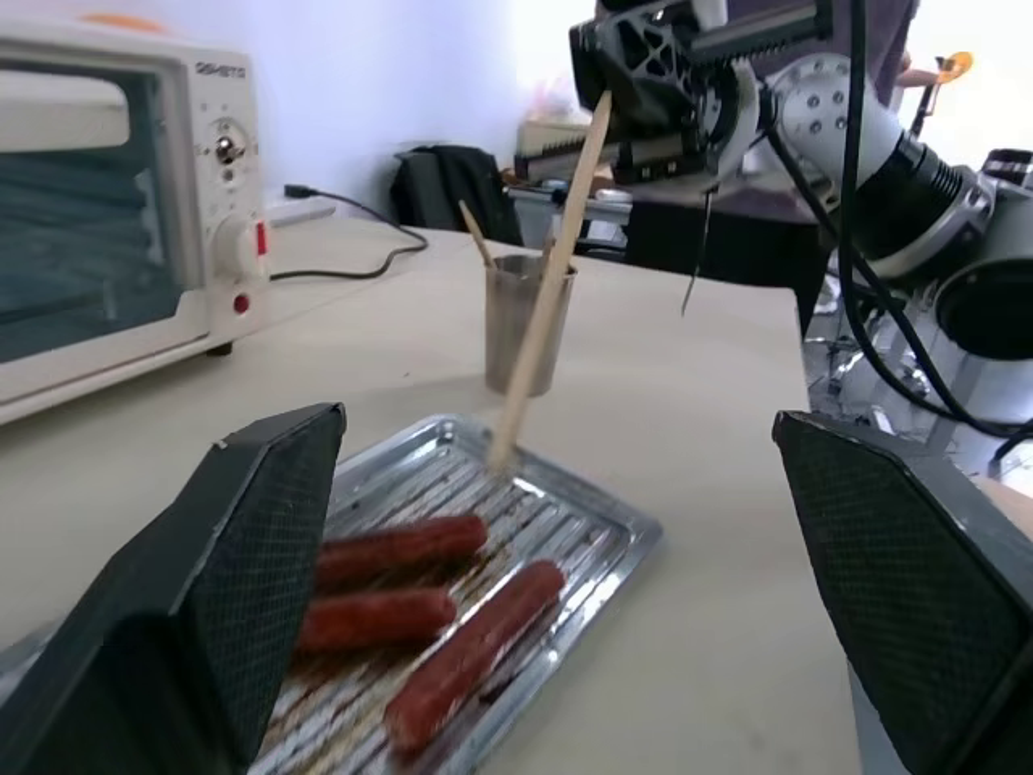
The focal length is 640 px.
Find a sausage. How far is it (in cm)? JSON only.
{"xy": [446, 678], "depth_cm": 20.2}
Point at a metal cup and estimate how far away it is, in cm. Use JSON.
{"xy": [514, 278], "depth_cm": 41.6}
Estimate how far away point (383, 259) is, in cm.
72.1
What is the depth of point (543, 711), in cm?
20.9
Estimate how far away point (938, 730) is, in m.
0.065
